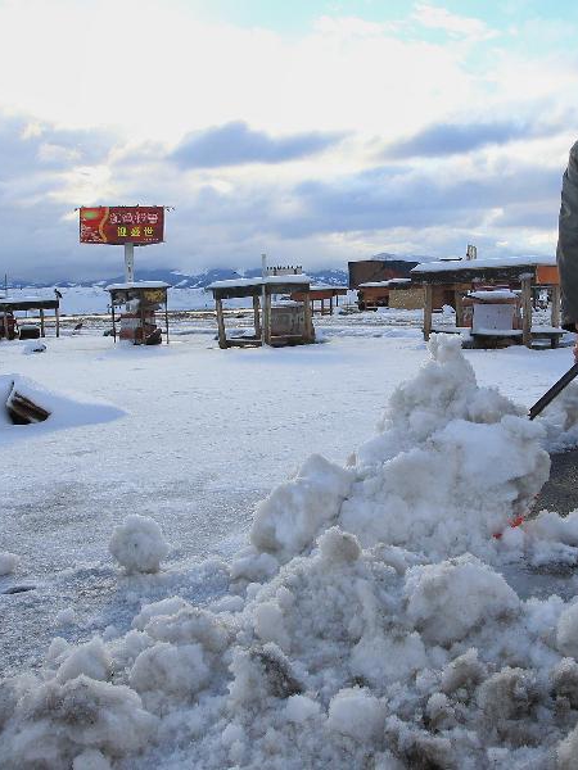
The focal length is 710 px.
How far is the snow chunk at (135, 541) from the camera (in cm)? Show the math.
Edge pixels: (108, 546), (169, 546)
Physical size ~ 17.6 cm
Size in pixels = 169 - 108 = 61 px
Depth = focal length * physical size / size in pixels = 710 * 17.6 / 61 = 204.9 cm
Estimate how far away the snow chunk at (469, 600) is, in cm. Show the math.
Edge pixels: (407, 618), (501, 575)
Physical size ~ 20.8 cm
Size in pixels = sqrt((501 - 407)**2 + (618 - 575)**2) = 103 px
Depth = focal length * physical size / size in pixels = 710 * 20.8 / 103 = 143.4 cm
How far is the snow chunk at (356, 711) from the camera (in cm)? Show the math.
Edge pixels: (327, 714), (387, 714)
Physical size ~ 10.1 cm
Size in pixels = 387 - 327 = 60 px
Depth = focal length * physical size / size in pixels = 710 * 10.1 / 60 = 119.5 cm
